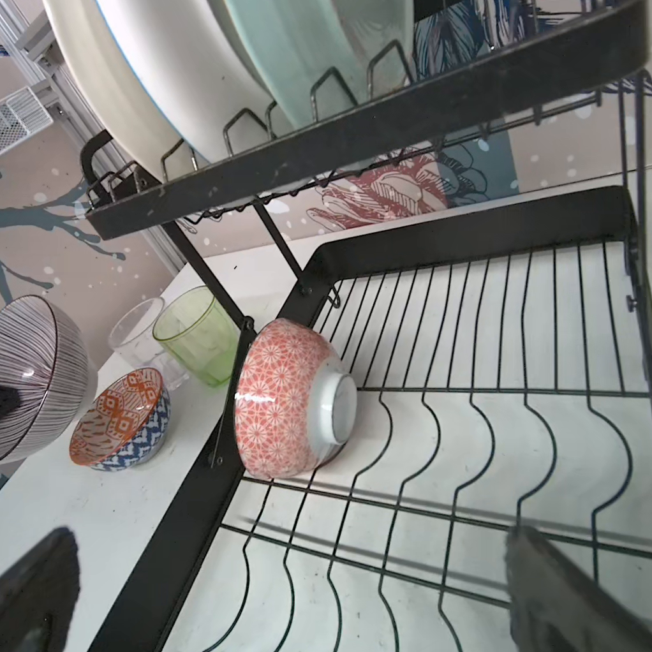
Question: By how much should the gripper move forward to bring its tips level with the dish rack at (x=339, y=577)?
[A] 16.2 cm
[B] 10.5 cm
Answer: B

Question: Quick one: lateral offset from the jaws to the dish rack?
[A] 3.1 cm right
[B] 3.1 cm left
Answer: A

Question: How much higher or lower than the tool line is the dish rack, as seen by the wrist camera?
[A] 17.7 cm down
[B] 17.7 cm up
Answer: A

